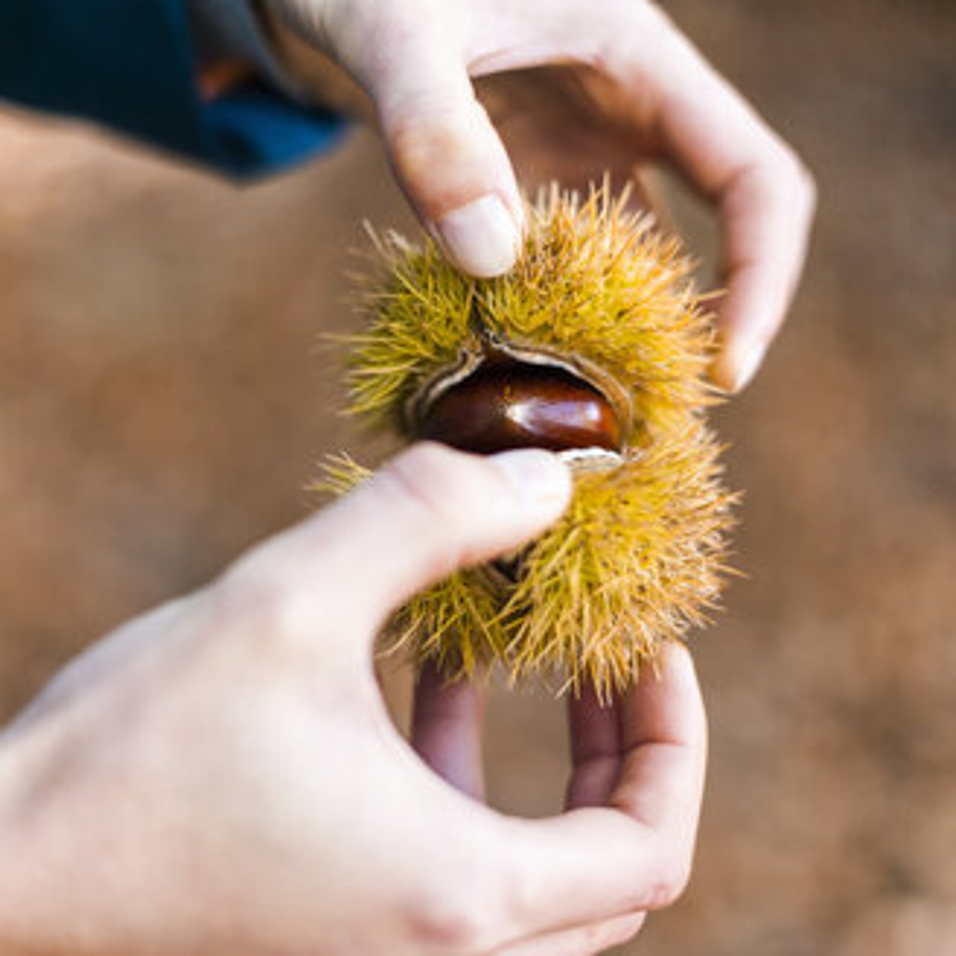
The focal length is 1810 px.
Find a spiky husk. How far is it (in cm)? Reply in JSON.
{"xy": [619, 511], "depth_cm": 28.6}
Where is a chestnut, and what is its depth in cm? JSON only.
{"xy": [520, 412], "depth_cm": 29.0}
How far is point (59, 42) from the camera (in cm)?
35.1
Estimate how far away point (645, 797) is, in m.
0.265
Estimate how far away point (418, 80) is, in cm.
28.8
